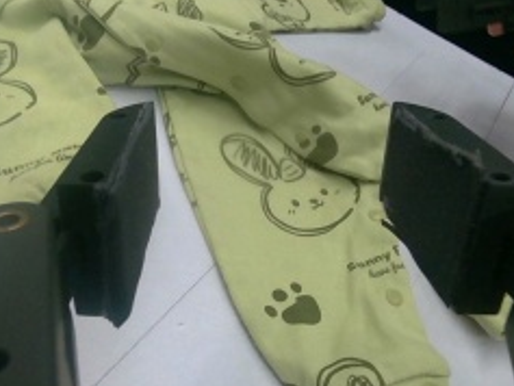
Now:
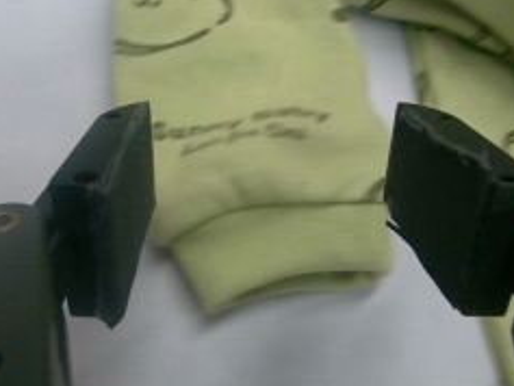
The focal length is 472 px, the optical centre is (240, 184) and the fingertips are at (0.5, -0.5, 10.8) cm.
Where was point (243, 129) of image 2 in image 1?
[44, 160]
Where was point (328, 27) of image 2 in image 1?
[96, 98]
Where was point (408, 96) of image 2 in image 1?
[160, 128]
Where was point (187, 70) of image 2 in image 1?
[10, 137]
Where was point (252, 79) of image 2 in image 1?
[52, 135]
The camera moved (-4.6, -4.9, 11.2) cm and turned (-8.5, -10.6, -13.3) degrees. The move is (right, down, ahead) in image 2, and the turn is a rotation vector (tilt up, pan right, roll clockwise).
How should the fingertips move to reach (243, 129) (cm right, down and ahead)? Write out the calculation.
Match in image 1: (44, 160)
Lens distortion: small
Corrected for the turn = (44, 160) rotated by (8.5, 10.6, 13.3) degrees = (154, 59)
Parallax in x = 154 - 243 = -89 px
Pixels from centre = 154 - 240 = -86 px
Depth = (focal length * move right - pixels from centre * move ahead) / parallax = (472 * (-4.6) - (-86) * 11.2) / (-89) = (-2171.2 - (-963.2)) / (-89) = -1208 / (-89) = 13.6 cm
Right of the camera = (x - centre x) * depth / focal length = (243 - 240) * 13.6 / 472 = 0.1 cm
Down from the camera = (y - centre y) * depth / focal length = (129 - 184) * 13.6 / 472 = -1.6 cm
Offset = (right, down, depth) - fingertips = (0.1, -1.6, 13.6) - (0.5, -0.5, 10.8) = (-0.4, -1.1, 2.8) cm
Would the fingertips close on that exact spot? no
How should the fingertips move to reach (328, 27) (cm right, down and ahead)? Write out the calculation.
Match in image 1: (96, 98)
Lens distortion: small
Corrected for the turn = (96, 98) rotated by (8.5, 10.6, 13.3) degrees = (214, 6)
Parallax in x = 214 - 328 = -114 px
Pixels from centre = 214 - 240 = -26 px
Depth = (focal length * move right - pixels from centre * move ahead) / parallax = (472 * (-4.6) - (-26) * 11.2) / (-114) = (-2171.2 - (-291.2)) / (-114) = -1880 / (-114) = 16.5 cm
Right of the camera = (x - centre x) * depth / focal length = (328 - 240) * 16.5 / 472 = 3.1 cm
Down from the camera = (y - centre y) * depth / focal length = (27 - 184) * 16.5 / 472 = -5.5 cm
Offset = (right, down, depth) - fingertips = (3.1, -5.5, 16.5) - (0.5, -0.5, 10.8) = (2.6, -5.0, 5.7) cm
Would the fingertips close on that exact spot? no
